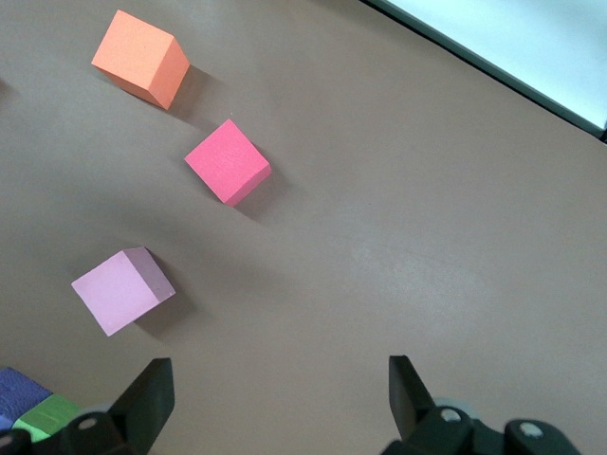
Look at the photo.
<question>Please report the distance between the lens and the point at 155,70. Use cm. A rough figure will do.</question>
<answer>~35 cm</answer>
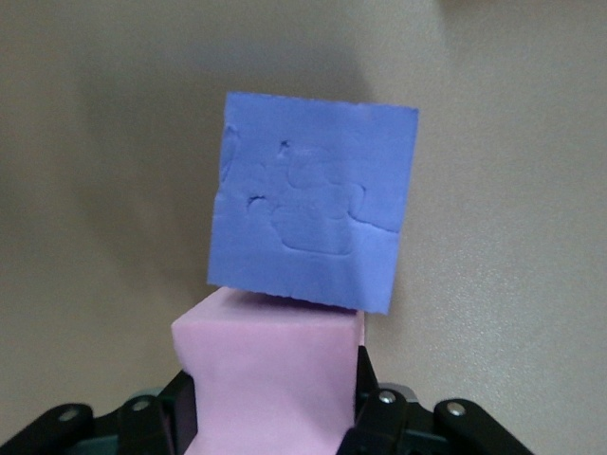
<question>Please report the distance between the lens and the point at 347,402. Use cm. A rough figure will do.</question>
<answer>~12 cm</answer>
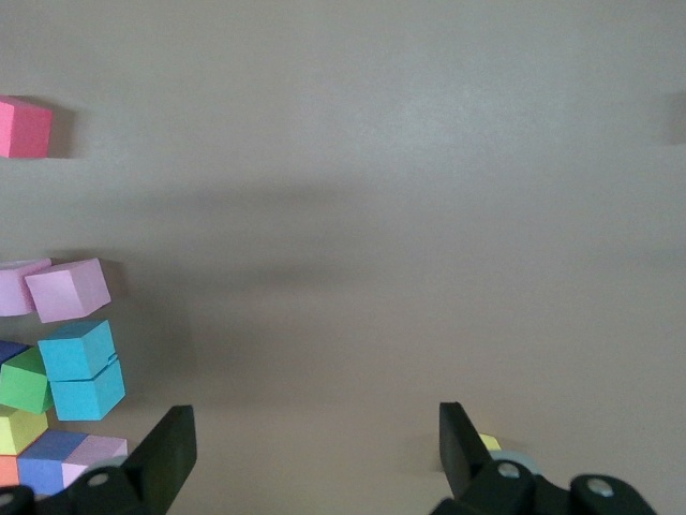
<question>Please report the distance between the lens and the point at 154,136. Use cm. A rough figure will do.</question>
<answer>~52 cm</answer>
